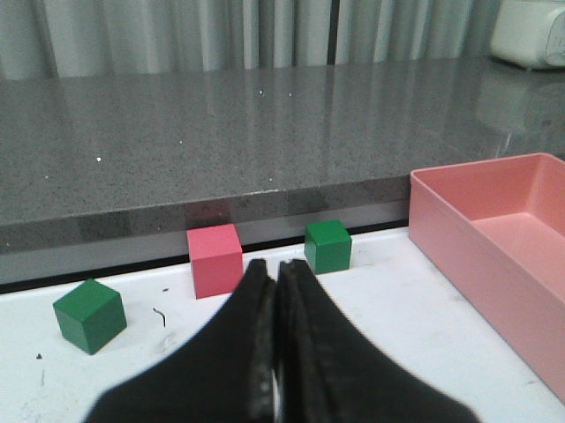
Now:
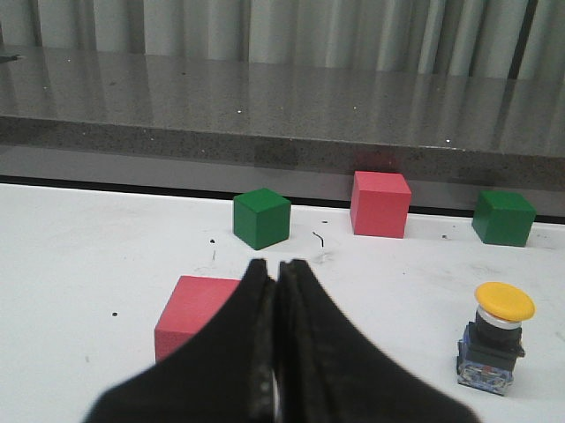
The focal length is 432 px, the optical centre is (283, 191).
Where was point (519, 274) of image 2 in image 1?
[345, 305]
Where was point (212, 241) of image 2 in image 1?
[39, 356]
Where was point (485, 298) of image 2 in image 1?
hidden
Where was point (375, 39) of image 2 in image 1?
[196, 37]
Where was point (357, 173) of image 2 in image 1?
[188, 233]
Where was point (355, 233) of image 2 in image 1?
[197, 297]
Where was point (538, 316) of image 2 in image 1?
hidden
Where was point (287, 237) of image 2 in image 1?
[125, 326]
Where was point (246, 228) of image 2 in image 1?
[75, 334]
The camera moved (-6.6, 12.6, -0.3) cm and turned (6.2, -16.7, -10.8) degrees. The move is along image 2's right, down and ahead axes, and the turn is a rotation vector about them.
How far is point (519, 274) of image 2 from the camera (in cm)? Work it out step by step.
Match in image 1: (345, 305)
Lens distortion: small
Corrected for the turn = (345, 305) rotated by (-6.2, 16.7, 10.8) degrees = (457, 393)
Parallax in y = 393 − 274 = 119 px
Pixels from centre = 393 − 191 = 202 px
Depth = (focal length × move down − pixels from centre × move ahead) / parallax = (432 × 12.6 − 202 × (-0.3)) / 119 = (5443.2 − (-60.6)) / 119 = 5503.8 / 119 = 46.3 cm
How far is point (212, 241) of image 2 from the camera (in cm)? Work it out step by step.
Match in image 1: (39, 356)
Lens distortion: small
Corrected for the turn = (39, 356) rotated by (-6.2, 16.7, 10.8) degrees = (151, 354)
Parallax in y = 354 − 241 = 113 px
Pixels from centre = 354 − 191 = 163 px
Depth = (focal length × move down − pixels from centre × move ahead) / parallax = (432 × 12.6 − 163 × (-0.3)) / 113 = (5443.2 − (-48.9)) / 113 = 5492.1 / 113 = 48.6 cm
